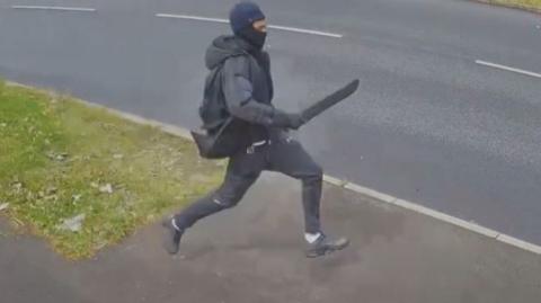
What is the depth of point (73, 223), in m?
7.293
